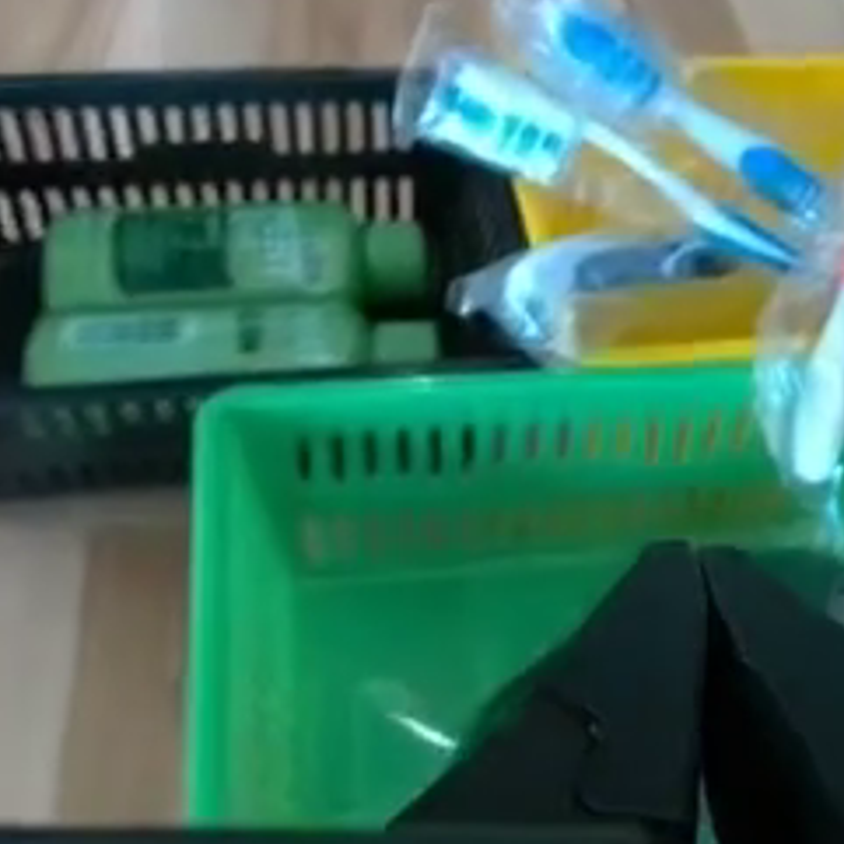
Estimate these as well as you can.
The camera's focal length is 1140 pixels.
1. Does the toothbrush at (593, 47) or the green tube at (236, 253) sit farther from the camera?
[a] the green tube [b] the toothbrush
a
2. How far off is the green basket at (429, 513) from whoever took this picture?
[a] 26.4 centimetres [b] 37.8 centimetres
a
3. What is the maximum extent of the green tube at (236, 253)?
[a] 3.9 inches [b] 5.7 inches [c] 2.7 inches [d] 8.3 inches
a
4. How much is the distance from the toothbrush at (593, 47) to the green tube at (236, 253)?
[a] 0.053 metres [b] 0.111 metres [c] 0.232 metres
b
